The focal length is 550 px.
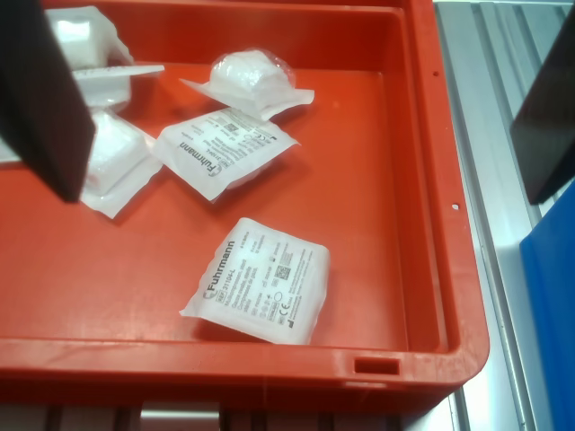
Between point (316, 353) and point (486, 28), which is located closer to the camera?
point (316, 353)

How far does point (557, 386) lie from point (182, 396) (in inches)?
8.70

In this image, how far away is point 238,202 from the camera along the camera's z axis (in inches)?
15.59

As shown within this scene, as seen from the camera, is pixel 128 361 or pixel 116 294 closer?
pixel 128 361

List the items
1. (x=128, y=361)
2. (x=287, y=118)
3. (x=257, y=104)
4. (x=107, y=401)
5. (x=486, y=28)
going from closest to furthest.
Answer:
(x=128, y=361) < (x=107, y=401) < (x=257, y=104) < (x=287, y=118) < (x=486, y=28)

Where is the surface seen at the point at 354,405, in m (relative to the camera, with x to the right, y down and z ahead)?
(0.037, 0.108, 0.304)

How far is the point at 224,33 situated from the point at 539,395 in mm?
339

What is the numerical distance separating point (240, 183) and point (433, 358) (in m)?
0.17

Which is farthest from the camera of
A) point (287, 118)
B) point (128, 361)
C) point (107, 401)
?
point (287, 118)

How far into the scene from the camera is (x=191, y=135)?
0.39 m

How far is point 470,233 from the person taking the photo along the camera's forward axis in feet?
0.99

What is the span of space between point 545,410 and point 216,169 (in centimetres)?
25.3

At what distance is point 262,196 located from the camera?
1.311ft

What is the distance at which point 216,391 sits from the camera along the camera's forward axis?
28.1cm

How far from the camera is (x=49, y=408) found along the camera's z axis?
1.051ft

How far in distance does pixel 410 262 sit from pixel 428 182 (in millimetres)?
55

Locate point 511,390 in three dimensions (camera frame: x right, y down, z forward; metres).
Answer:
(0.137, 0.110, 0.338)

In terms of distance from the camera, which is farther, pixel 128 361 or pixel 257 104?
pixel 257 104

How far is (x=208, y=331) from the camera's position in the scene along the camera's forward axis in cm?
34.7

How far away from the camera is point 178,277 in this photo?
36.4cm

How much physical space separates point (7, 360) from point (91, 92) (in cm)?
20.7

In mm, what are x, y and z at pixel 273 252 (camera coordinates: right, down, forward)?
(-9, 27, 342)

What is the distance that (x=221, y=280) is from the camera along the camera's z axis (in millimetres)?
330
